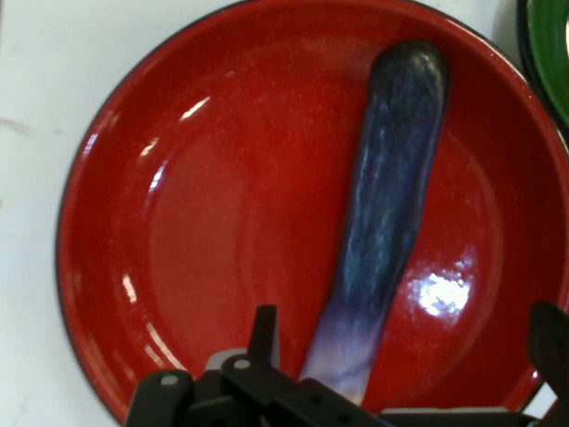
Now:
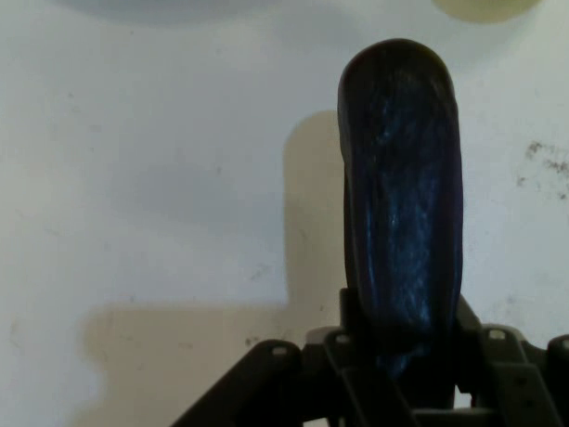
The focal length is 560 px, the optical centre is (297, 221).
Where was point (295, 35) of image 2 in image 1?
out of view
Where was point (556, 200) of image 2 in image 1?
out of view
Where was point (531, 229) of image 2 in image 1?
out of view
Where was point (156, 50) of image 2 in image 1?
out of view
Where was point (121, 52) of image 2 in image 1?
out of view
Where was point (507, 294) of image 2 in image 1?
out of view
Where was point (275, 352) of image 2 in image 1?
on the gripper
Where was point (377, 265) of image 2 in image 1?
moved
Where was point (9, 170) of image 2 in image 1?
out of view
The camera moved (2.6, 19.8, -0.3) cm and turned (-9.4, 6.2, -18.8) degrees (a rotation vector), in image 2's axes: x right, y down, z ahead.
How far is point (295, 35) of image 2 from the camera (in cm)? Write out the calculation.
In image 1: out of view, so can't triangulate
Depth by eye ≈ 27.8 cm
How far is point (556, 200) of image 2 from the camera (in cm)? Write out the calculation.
In image 1: out of view, so can't triangulate
Depth by eye ≈ 27.3 cm
